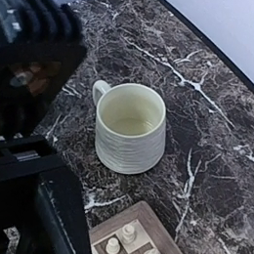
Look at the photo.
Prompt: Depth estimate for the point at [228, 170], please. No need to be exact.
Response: Roughly 48 cm

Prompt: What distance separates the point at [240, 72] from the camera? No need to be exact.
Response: Roughly 62 cm

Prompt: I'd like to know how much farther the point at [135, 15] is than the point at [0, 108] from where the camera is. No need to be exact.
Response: Roughly 60 cm

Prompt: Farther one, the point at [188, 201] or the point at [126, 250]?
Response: The point at [188, 201]

